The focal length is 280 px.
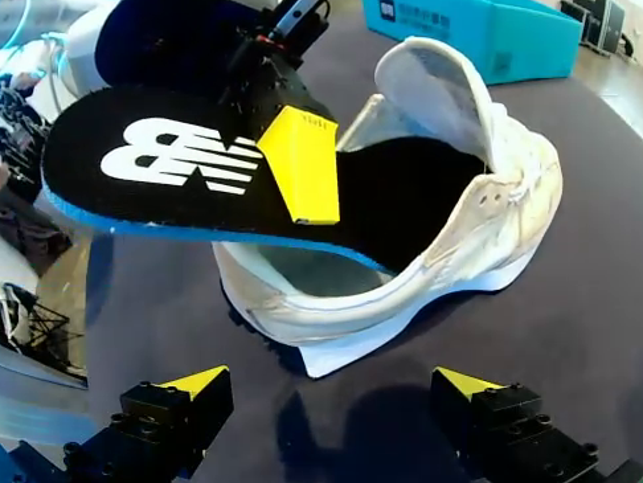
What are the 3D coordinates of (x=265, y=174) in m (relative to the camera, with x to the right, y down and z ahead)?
(-0.019, -0.023, 0.090)

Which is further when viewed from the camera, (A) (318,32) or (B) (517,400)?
(A) (318,32)

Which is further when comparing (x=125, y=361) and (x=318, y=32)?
(x=125, y=361)

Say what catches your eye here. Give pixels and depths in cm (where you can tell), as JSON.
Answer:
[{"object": "shoe", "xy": [458, 209]}, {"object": "insole", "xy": [154, 171], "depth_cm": 6.1}]

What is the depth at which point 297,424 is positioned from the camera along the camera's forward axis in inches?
6.53

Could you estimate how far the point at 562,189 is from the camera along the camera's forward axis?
210mm

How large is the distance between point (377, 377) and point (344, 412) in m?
0.034

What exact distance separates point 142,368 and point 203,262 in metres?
0.126

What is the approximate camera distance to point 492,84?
0.319 metres

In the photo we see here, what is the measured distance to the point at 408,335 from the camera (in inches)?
7.20

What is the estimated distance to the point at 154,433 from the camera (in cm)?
5.0

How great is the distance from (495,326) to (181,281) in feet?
0.921

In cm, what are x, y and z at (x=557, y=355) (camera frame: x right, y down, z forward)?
(18.2, 8.2, 14.3)

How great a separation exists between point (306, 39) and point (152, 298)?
0.268m

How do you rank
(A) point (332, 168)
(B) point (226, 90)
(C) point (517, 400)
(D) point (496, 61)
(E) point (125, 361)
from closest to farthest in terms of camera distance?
(C) point (517, 400) < (A) point (332, 168) < (B) point (226, 90) < (E) point (125, 361) < (D) point (496, 61)

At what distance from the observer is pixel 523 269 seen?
0.605ft

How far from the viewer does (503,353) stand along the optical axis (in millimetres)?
158

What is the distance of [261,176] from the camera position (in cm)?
8.8
